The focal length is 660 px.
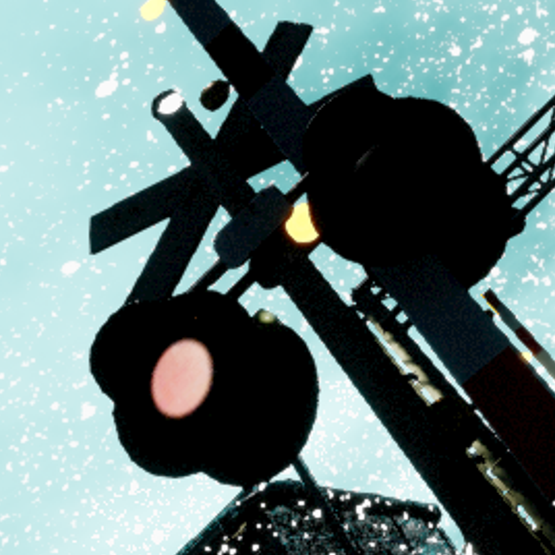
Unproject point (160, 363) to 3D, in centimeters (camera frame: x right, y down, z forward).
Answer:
(-50, 34, 297)

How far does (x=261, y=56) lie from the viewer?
3.62 metres

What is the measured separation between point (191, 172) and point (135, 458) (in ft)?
5.39

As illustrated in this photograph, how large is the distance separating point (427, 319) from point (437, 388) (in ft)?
33.8

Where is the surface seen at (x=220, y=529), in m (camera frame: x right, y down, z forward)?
(-2.43, 10.69, 31.48)

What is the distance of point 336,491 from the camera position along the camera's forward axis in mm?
36169

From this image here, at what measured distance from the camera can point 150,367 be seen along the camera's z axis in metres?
3.00

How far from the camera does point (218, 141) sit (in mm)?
3760

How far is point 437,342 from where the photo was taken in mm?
2601

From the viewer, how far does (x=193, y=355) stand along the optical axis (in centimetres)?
288

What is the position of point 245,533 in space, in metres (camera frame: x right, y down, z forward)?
(-1.39, 11.28, 32.63)

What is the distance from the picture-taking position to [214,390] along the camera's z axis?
9.15 feet

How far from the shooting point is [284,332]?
3295mm

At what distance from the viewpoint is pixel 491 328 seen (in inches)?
98.7

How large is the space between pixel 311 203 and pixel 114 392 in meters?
1.12
